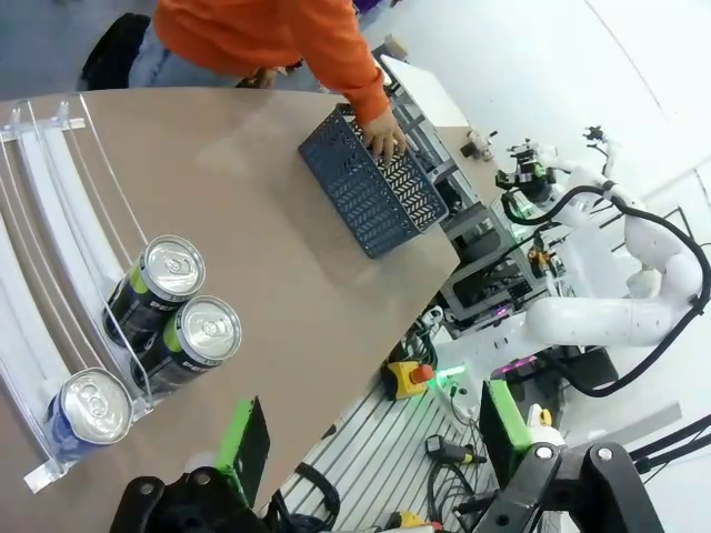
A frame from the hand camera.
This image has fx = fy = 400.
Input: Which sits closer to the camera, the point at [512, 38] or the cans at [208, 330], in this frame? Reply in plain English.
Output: Should be the cans at [208, 330].
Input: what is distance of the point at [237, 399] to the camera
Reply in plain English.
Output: Close to 0.449 metres.
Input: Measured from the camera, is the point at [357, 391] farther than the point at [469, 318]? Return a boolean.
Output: False
